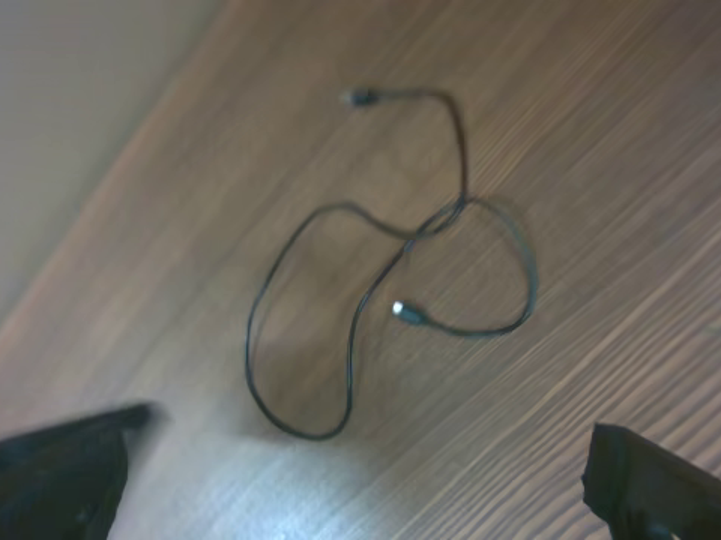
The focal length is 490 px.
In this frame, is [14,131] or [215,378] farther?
[14,131]

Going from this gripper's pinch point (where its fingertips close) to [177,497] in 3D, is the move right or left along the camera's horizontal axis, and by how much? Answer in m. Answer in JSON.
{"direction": "left", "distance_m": 0.162}

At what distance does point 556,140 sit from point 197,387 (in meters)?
0.361

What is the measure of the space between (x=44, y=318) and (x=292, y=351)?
36.7 cm

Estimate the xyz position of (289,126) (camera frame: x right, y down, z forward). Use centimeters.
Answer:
(-6.6, -13.2, 44.9)

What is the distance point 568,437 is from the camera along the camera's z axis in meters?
0.293

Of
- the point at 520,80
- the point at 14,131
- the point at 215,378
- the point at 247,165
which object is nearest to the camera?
the point at 520,80

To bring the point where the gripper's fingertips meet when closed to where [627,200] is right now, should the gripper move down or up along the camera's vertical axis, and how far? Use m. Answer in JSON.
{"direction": "up", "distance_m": 0.078}

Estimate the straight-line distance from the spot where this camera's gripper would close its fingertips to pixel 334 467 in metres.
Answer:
0.292

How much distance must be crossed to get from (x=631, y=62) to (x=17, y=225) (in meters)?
0.636

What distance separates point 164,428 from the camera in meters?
0.453

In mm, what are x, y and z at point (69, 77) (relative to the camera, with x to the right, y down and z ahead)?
(-300, -199, 499)

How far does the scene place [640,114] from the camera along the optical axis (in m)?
0.308

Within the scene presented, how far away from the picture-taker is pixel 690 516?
0.068m

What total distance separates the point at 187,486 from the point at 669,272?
410 millimetres

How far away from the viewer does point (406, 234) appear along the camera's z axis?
37.1 cm

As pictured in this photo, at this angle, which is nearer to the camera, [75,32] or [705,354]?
[705,354]

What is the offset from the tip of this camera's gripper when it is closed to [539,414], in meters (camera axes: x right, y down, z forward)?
(0.112, 0.056, 0.209)

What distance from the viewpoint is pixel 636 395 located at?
281 millimetres

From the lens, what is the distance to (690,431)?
26.6 cm

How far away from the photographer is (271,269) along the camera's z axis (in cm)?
42.8

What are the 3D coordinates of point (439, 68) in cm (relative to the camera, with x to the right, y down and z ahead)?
(6.3, -16.0, 38.5)

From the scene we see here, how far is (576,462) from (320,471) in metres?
0.182

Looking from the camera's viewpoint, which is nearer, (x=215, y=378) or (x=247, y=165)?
(x=215, y=378)

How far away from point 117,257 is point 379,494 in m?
0.379

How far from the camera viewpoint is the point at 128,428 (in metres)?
0.271

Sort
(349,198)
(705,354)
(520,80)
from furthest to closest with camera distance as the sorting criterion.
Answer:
(349,198) → (520,80) → (705,354)
